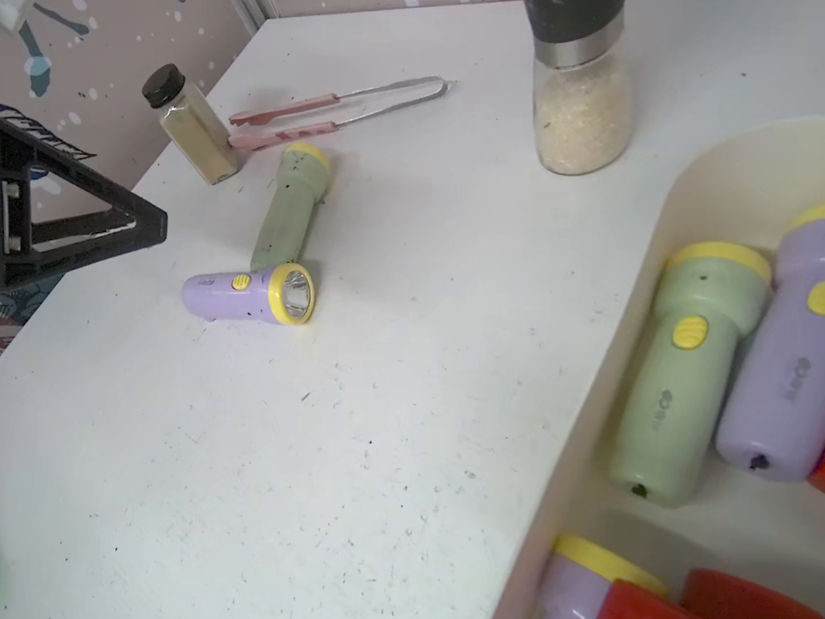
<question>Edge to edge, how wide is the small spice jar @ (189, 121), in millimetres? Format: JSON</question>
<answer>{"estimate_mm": 52}</answer>
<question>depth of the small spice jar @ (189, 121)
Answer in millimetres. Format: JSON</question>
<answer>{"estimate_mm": 484}</answer>
